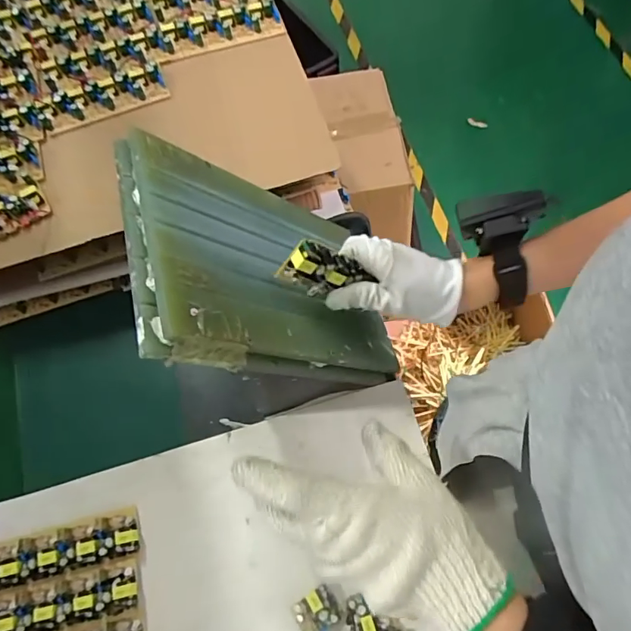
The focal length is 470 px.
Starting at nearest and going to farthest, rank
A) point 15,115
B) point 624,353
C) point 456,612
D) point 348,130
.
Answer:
point 624,353, point 456,612, point 15,115, point 348,130

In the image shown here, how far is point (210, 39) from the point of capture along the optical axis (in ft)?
1.964

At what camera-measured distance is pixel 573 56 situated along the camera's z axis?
68.24 inches

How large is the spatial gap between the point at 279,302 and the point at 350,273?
64 millimetres

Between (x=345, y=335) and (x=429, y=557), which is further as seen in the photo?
(x=345, y=335)

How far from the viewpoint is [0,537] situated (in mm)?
437

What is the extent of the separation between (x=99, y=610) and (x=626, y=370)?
1.452 feet

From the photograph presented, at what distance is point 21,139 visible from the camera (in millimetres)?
541

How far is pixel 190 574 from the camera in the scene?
0.414 metres

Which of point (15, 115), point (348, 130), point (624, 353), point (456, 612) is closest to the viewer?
point (624, 353)

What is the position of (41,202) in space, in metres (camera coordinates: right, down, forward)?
(-0.271, -0.109, 0.504)

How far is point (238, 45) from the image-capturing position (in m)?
0.601

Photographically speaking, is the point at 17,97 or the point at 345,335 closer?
the point at 345,335

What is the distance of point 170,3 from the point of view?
0.626 metres

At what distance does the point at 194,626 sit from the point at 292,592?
0.298 feet

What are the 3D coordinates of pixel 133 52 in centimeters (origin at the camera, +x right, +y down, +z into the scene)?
(-20.4, -29.5, 58.9)

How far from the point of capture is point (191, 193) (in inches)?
15.17

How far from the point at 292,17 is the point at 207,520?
1.482 metres

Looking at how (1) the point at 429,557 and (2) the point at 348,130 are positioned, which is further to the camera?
(2) the point at 348,130

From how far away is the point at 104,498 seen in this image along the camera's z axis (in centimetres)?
44.6

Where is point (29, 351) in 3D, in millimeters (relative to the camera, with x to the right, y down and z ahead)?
(-315, 44, 543)

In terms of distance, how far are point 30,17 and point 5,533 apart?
1.945 feet

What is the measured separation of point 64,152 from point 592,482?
576mm
